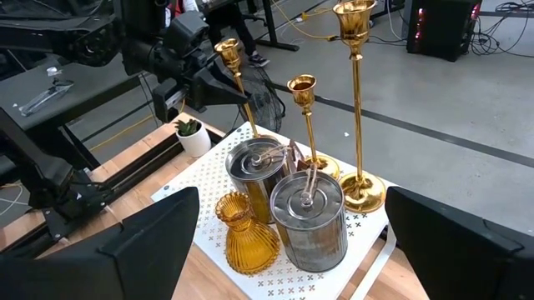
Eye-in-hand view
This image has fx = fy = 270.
* **Cam view up-or-down from the tool axis for the silver tin seen at (x=312, y=228):** down
* **the silver tin seen at (x=312, y=228) left/right of gripper:** right
* **forward gap from the jaw tips along the gripper's axis to the silver tin seen at (x=312, y=228):** 0.11 meters
